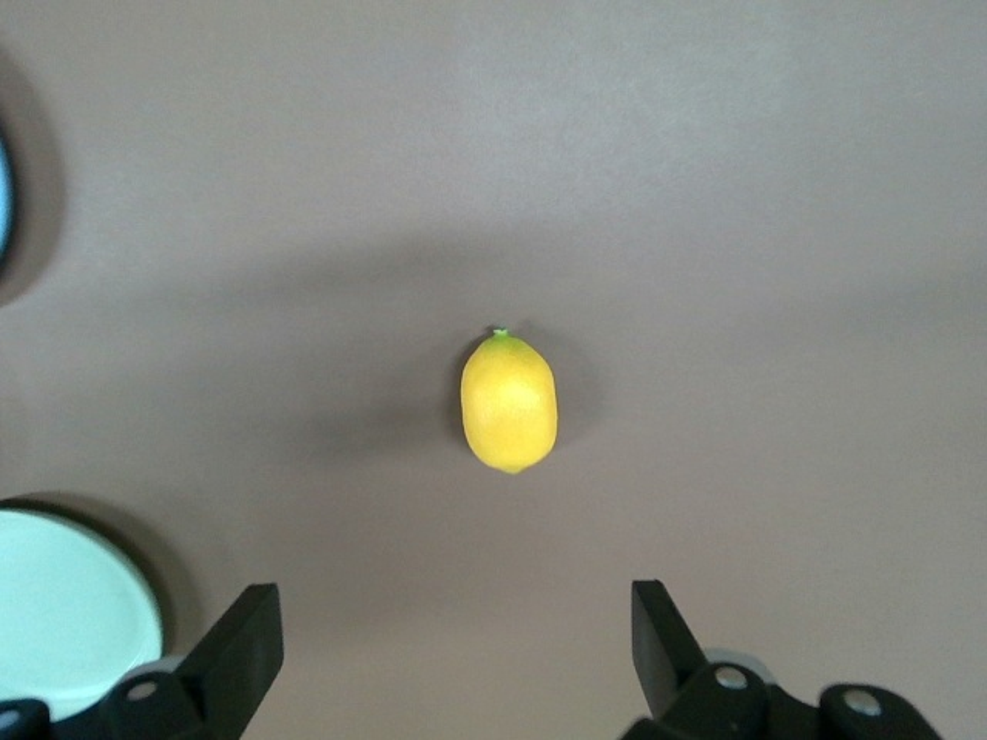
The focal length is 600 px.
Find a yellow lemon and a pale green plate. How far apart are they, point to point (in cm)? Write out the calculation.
Yellow lemon: at (509, 404), depth ~ 35.3 cm
Pale green plate: at (62, 609), depth ~ 45.4 cm
Gap across the image ~ 37.8 cm
Depth gap = 45.4 - 35.3 = 10.1 cm
Total distance = sqrt(gap across the image**2 + depth gap**2) = sqrt(37.8**2 + 10.1**2) = 39.1 cm
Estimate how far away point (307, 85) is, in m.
0.355
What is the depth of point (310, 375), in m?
0.408
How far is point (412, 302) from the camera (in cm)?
39.4
